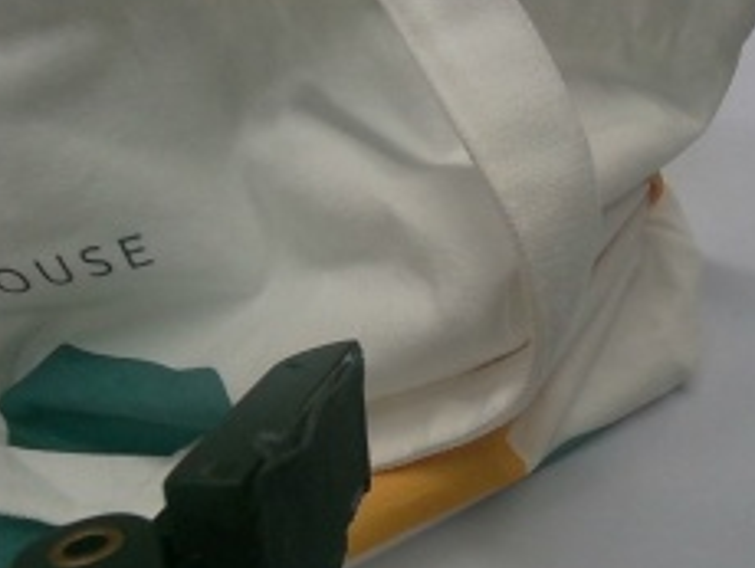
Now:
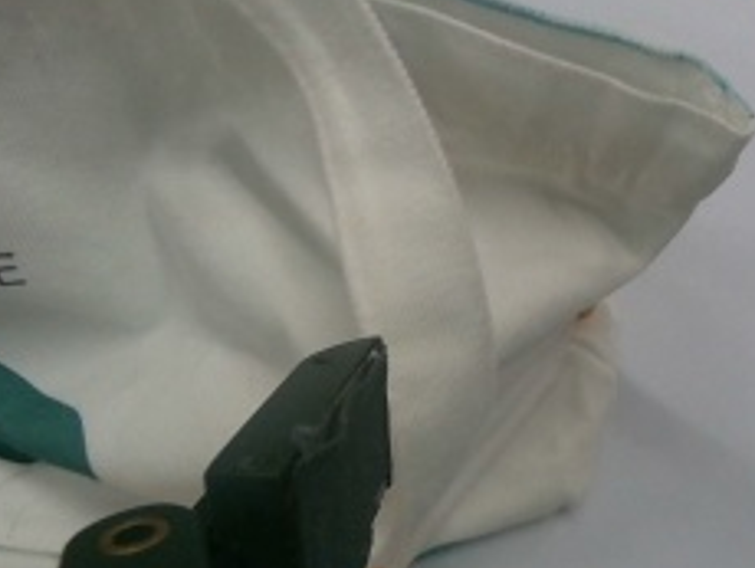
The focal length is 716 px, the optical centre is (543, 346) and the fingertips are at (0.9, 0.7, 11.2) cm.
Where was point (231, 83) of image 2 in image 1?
[299, 41]
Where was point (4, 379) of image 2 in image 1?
[141, 367]
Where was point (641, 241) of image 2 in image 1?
[697, 103]
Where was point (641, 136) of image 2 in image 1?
out of view
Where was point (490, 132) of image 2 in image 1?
[541, 19]
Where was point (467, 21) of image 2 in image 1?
out of view
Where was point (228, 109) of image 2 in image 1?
[299, 68]
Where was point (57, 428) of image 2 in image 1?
[197, 388]
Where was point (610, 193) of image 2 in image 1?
[657, 60]
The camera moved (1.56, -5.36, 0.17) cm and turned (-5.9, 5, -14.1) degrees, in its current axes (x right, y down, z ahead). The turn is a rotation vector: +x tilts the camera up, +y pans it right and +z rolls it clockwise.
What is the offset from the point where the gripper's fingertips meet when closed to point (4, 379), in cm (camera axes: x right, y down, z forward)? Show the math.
In image 1: (141, 367)
Lens distortion: small
Corrected for the turn = (141, 367) rotated by (5.9, -5, 14.1) degrees = (67, 180)
Parallax in y = 180 - 379 = -199 px
Pixels from centre = 180 - 346 = -166 px
Depth = (focal length * move down - pixels from centre * move ahead) / parallax = (716 * (-5.36) - (-166) * 0.17) / (-199) = (-3837.76 - (-28.22)) / (-199) = -3809.54 / (-199) = 19.1 cm
Right of the camera = (x - centre x) * depth / focal length = (4 - 543) * 19.1 / 716 = -14.4 cm
Down from the camera = (y - centre y) * depth / focal length = (379 - 346) * 19.1 / 716 = 0.9 cm
Offset = (right, down, depth) - fingertips = (-14.4, 0.9, 19.1) - (0.9, 0.7, 11.2) = (-15.3, 0.2, 7.9) cm
Between the fingers? no
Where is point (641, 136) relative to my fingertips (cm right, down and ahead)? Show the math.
In image 1: out of view, so can't triangulate
Depth by eye ~ 16.5 cm
Right of the camera = (x - centre x) * depth / focal length = (641 - 543) * 16.5 / 716 = 2.3 cm
Down from the camera = (y - centre y) * depth / focal length = (136 - 346) * 16.5 / 716 = -4.8 cm
Offset = (right, down, depth) - fingertips = (2.3, -4.8, 16.5) - (0.9, 0.7, 11.2) = (1.4, -5.5, 5.3) cm
Between the fingers? no
